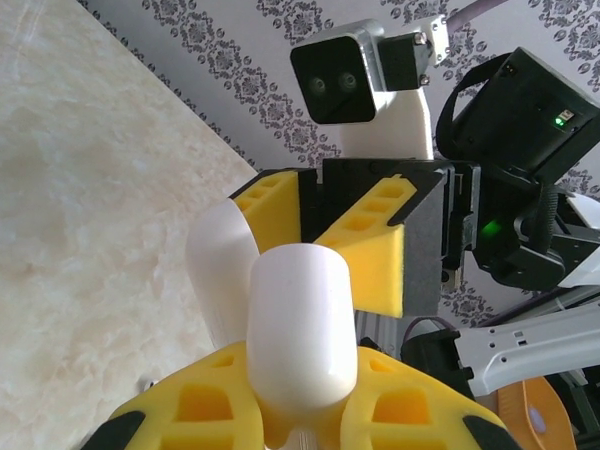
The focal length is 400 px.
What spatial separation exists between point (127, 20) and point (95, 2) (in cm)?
5.9

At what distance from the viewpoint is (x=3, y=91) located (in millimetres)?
408

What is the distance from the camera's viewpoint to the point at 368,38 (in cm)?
17.1

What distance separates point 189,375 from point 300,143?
64.4 cm

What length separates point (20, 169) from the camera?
1.217 feet

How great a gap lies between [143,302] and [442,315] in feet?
2.045

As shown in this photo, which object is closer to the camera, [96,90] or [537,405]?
[96,90]

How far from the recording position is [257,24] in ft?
2.007

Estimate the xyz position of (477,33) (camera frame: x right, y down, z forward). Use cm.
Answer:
(24.6, -26.6, 54.2)

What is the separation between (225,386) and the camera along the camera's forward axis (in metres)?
0.069

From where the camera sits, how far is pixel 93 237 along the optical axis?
38.4cm

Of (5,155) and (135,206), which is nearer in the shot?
(5,155)

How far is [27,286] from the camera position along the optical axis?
31.7 cm

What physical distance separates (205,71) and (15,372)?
53.6 cm

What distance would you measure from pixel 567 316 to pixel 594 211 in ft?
0.560

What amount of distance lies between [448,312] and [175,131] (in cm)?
61.8

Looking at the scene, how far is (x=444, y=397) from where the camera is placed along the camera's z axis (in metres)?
0.067

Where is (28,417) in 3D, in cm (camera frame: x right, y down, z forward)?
(-18.9, 13.4, 27.0)

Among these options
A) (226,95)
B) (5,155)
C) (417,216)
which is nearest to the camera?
(417,216)

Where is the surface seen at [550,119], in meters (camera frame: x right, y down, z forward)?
(0.133, -0.056, 0.207)

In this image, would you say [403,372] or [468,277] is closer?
[403,372]

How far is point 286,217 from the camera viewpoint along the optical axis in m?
0.197

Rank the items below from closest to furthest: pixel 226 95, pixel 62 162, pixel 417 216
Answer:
pixel 417 216 < pixel 62 162 < pixel 226 95
